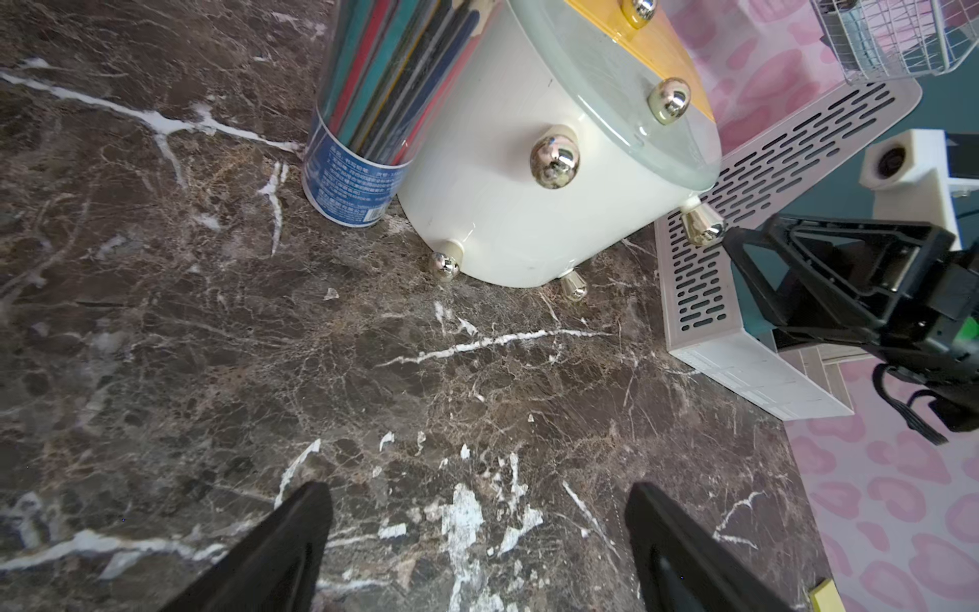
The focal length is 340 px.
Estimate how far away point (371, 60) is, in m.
0.159
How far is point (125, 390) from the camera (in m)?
0.173
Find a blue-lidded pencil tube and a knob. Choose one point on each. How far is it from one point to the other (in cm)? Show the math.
Blue-lidded pencil tube: pixel (403, 45), depth ~ 15.1 cm
Knob: pixel (556, 156), depth ~ 16.1 cm
Difference across the image ~ 8.1 cm
Depth difference = 16.1 - 15.1 = 1.0 cm
Straight-line distance = sqrt(difference across the image**2 + depth difference**2) = sqrt(8.1**2 + 1.0**2) = 8.2 cm
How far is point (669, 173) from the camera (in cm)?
18.1
